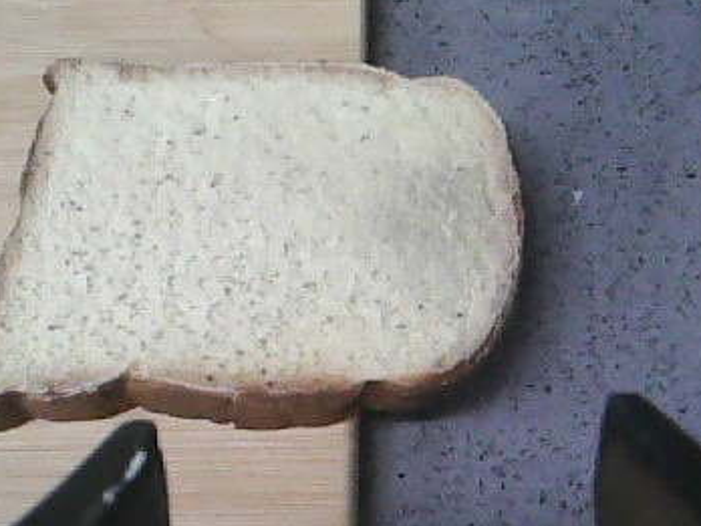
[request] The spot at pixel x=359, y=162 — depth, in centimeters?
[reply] Estimated at 27.5 cm.
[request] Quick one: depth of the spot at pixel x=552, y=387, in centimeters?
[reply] The camera is 27.4 cm from the spot at pixel x=552, y=387.
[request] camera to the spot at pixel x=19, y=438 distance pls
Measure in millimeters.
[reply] About 260 mm from the camera.
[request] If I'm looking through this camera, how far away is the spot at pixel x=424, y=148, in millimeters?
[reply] 276 mm from the camera.
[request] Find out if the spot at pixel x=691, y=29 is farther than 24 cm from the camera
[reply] Yes
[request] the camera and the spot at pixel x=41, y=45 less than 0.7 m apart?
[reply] Yes
